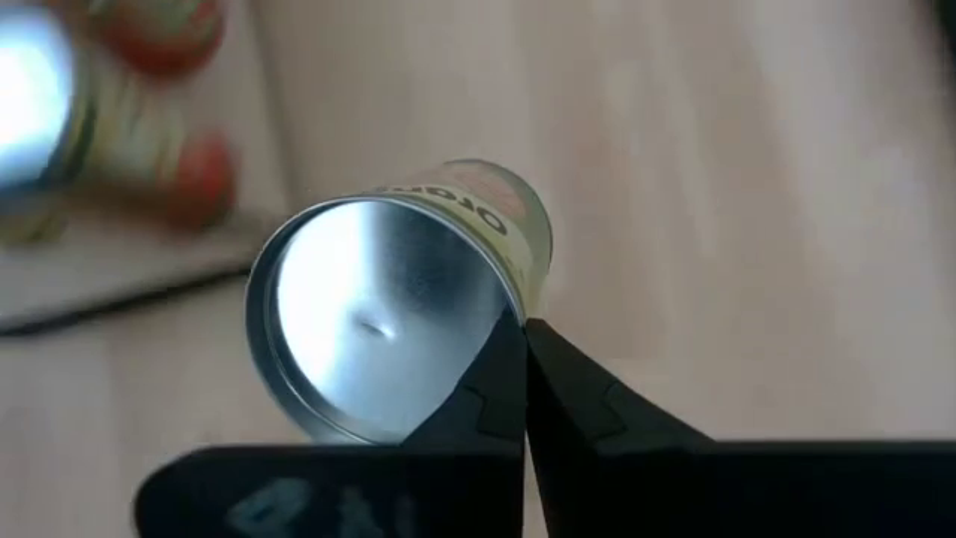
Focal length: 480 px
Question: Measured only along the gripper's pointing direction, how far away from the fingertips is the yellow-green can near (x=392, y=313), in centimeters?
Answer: 1.0 centimeters along the approach axis.

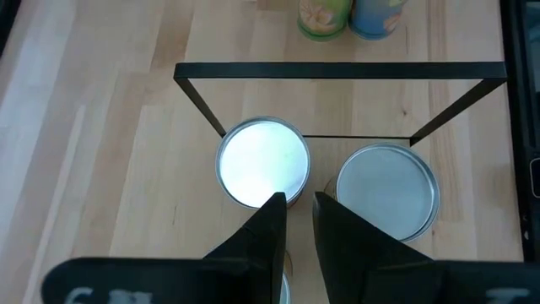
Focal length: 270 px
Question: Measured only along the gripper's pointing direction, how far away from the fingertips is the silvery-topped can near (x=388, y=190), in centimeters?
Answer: 7.1 centimeters along the approach axis.

